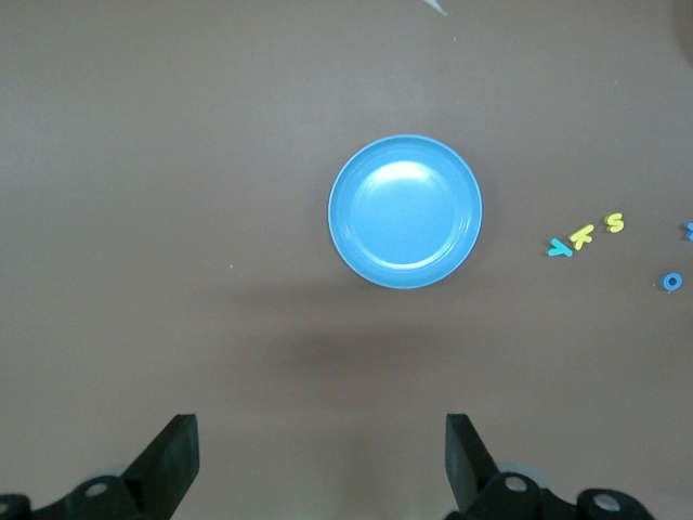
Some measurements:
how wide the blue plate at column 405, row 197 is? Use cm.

About 19.6 centimeters across.

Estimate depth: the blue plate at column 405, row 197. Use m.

0.553 meters from the camera.

